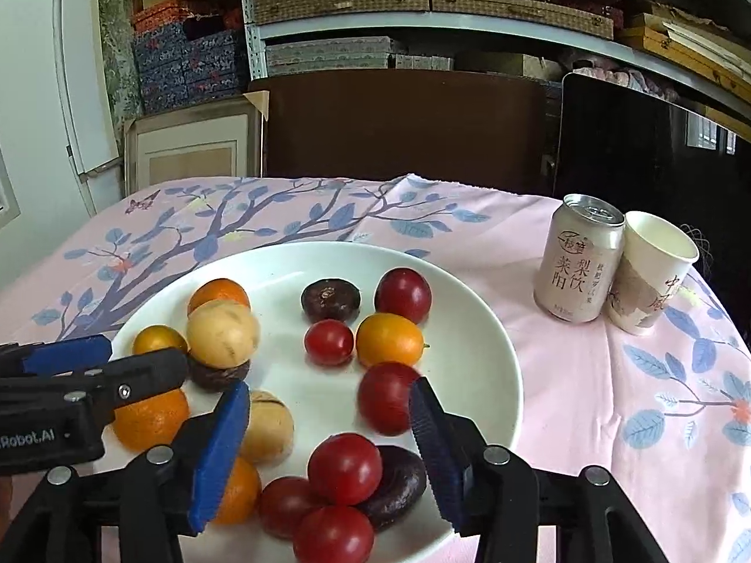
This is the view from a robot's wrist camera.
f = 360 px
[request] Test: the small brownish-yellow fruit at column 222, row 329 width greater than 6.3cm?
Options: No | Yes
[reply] No
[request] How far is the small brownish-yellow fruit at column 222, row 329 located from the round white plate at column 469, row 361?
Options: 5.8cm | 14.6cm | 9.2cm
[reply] 14.6cm
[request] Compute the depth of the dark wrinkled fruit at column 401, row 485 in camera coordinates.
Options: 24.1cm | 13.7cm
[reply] 13.7cm
